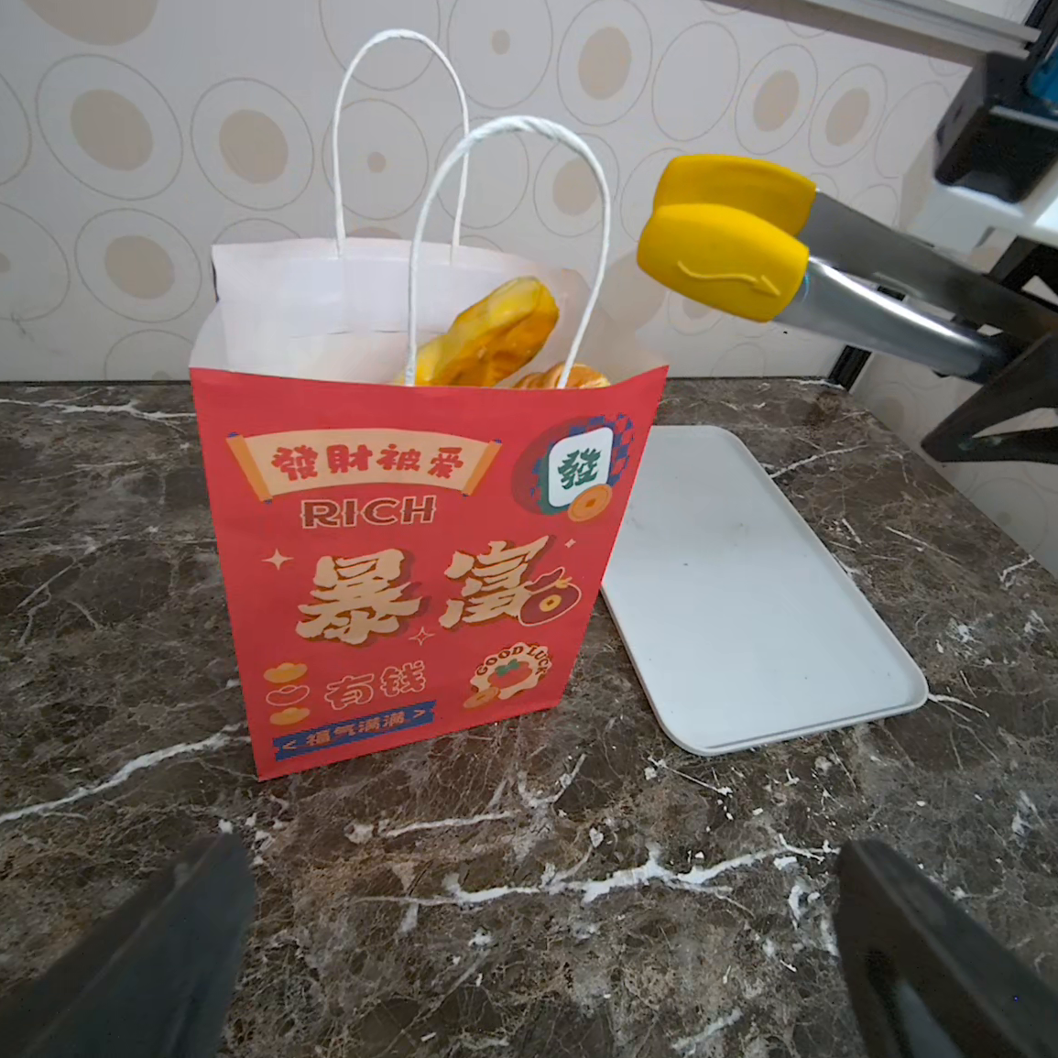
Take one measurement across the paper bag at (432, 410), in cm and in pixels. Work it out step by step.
True span ≈ 29.9 cm
Edge pixels: (401, 241), (489, 721)
Span in pixels = √((489 - 401)² + (721 - 241)²) = 488 px
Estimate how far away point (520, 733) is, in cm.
44.5
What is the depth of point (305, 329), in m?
0.339
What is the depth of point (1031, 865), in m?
0.456
